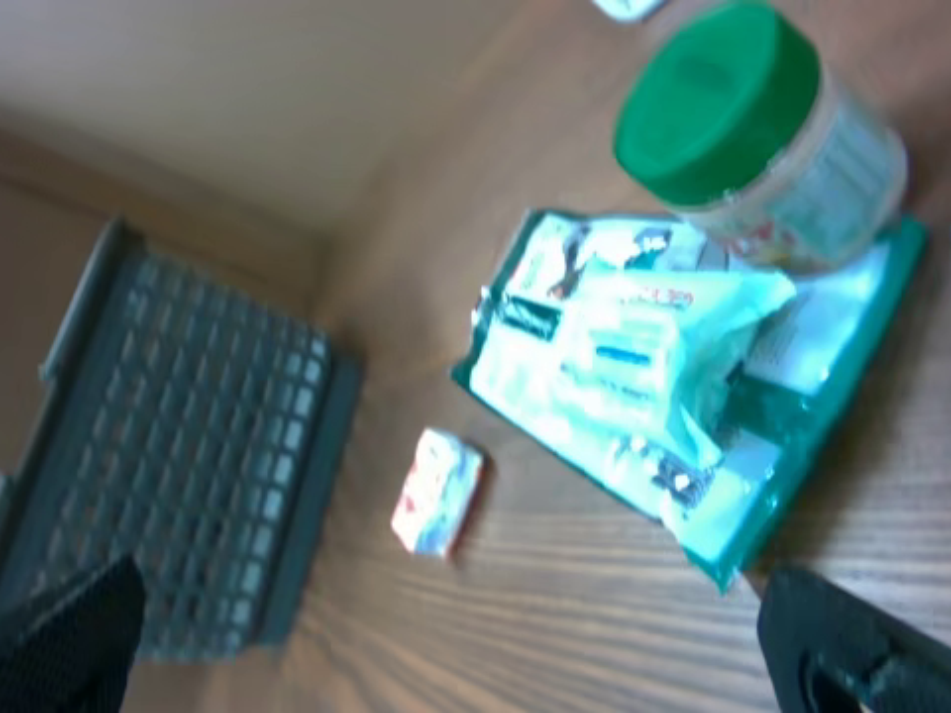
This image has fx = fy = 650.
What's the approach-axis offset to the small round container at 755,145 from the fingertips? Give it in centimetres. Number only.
12.5
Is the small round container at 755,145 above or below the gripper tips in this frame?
Above
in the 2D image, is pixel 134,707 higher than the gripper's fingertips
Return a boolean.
False
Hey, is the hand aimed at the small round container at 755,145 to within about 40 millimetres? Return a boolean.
False
